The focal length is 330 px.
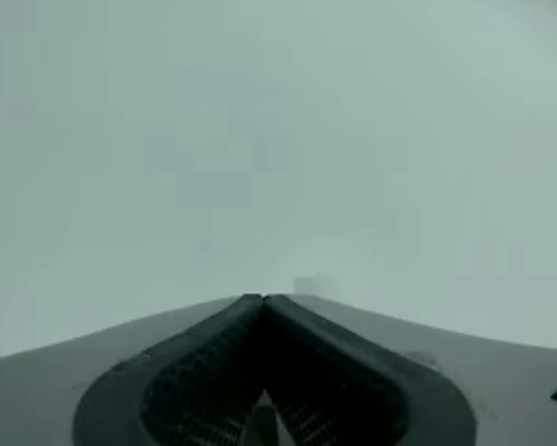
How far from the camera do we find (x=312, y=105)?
20.34 inches

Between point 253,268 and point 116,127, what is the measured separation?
27.4 cm

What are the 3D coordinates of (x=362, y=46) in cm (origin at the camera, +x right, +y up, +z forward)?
(17.7, 34.7, 58.9)

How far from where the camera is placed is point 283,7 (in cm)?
56.4

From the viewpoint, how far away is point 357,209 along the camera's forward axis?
0.49 meters

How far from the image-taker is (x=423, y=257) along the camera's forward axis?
0.50 m

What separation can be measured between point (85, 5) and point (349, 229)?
59.9 centimetres

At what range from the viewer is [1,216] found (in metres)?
0.35

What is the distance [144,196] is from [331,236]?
10.24 inches

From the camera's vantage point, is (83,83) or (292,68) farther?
(292,68)

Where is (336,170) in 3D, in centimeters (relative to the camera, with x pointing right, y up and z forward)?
(8.8, 7.8, 49.5)

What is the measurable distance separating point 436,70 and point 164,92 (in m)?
0.57

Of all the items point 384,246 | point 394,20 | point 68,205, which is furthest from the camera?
point 394,20

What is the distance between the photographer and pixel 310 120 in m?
0.51

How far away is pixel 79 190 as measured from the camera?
0.39m

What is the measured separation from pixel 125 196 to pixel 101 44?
0.28 m

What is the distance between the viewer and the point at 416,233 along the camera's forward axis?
1.669 feet

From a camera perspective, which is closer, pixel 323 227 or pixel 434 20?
pixel 323 227

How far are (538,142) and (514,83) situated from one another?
168mm

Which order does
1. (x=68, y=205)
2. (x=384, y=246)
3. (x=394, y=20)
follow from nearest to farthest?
(x=68, y=205)
(x=384, y=246)
(x=394, y=20)

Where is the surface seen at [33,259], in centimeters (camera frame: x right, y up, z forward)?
(-29.8, -6.0, 35.4)

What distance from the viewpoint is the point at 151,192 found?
16.27 inches
